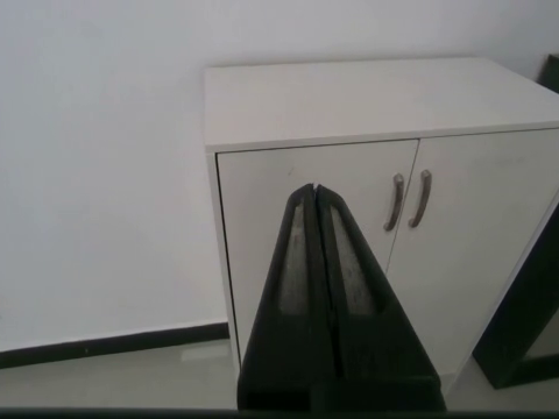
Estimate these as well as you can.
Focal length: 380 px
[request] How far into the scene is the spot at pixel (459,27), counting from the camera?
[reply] Close to 68 centimeters.
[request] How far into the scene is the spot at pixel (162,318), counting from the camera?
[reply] Looks like 102 centimeters.
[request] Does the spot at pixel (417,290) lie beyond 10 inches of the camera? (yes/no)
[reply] yes
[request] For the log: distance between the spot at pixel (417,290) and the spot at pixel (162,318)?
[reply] ~68 centimeters
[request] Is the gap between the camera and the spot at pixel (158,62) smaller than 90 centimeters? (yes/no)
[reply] yes
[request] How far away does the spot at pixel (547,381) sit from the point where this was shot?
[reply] Somewhere near 105 centimeters.
